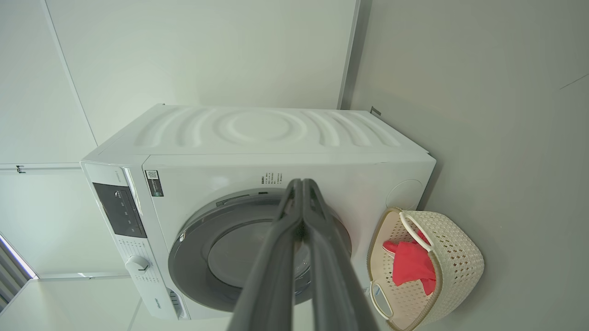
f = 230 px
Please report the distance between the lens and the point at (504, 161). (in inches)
roughly 16.6 inches
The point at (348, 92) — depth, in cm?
roughly 108.1 centimeters
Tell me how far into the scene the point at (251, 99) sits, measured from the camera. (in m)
roughly 1.010 meters
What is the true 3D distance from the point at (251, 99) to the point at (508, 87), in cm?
roughly 86.9 centimeters
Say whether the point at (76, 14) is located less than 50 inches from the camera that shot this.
yes
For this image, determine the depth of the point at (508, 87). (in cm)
roughly 40.1 centimeters
